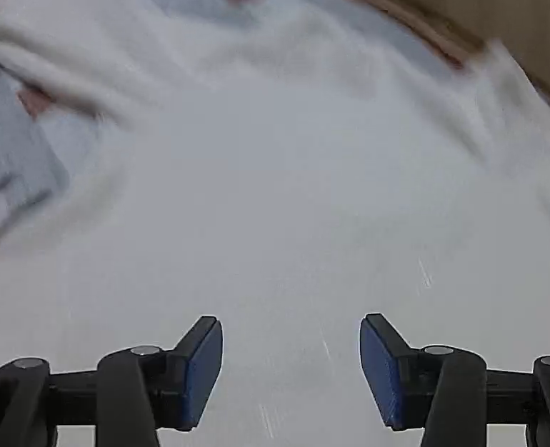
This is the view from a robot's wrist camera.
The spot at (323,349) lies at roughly 331 millimeters from the camera.
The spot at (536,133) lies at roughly 410 millimeters from the camera.
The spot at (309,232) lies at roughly 377 millimeters from the camera.
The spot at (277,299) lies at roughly 353 millimeters from the camera.
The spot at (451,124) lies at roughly 420 millimeters from the camera.
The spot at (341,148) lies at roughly 418 millimeters from the camera.
